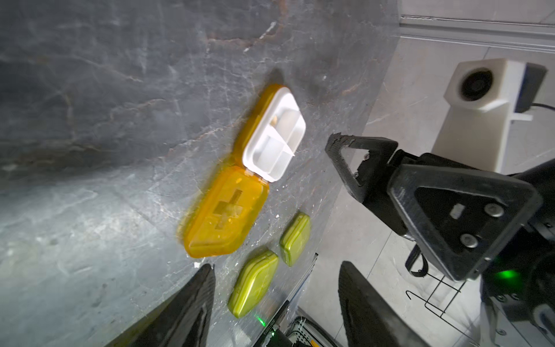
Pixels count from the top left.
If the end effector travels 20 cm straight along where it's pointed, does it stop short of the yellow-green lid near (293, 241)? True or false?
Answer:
false
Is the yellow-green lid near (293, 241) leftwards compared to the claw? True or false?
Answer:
false
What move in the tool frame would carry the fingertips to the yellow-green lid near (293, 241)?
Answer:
2.7 cm to the right, 15.5 cm down, 16.6 cm forward
